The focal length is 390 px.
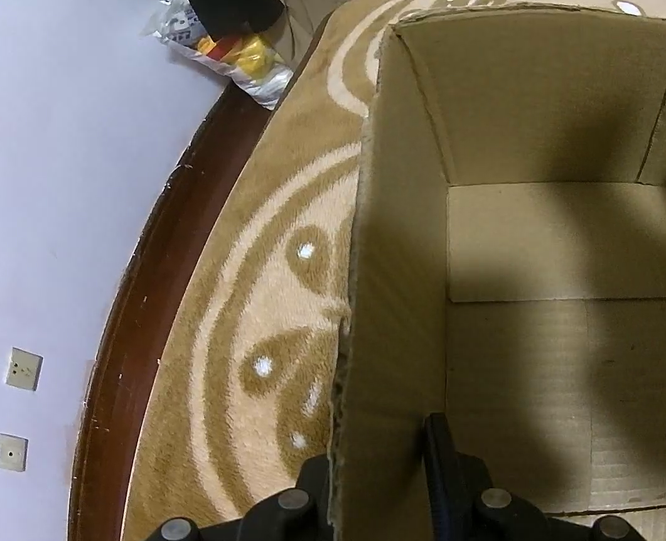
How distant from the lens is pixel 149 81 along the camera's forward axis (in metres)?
0.857

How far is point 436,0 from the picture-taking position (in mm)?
335

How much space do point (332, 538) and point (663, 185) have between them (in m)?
0.222

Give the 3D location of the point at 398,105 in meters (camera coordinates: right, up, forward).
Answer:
(0.020, 0.056, 0.121)

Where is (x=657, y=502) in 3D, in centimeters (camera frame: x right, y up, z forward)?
(13.7, -9.6, 9.9)

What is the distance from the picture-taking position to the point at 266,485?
0.191m

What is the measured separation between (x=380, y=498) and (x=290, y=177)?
0.789ft

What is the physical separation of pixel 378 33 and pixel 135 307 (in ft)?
2.854

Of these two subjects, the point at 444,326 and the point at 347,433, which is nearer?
the point at 347,433

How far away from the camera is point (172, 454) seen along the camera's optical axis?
0.226m

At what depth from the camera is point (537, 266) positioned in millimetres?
164

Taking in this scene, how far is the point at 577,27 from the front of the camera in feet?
0.322

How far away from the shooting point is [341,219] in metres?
0.243

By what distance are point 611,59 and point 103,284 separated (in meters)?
1.027

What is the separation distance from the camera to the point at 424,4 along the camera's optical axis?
340 mm

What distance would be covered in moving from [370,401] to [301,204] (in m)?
0.198

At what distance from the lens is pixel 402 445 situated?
0.098m

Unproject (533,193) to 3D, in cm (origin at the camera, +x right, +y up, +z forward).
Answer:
(10.1, 4.3, 17.8)

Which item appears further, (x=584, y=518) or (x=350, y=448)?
(x=584, y=518)

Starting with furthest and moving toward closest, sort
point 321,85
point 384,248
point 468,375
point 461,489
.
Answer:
point 321,85, point 468,375, point 384,248, point 461,489

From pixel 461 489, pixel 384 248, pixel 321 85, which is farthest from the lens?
pixel 321 85

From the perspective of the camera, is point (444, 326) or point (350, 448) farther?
point (444, 326)
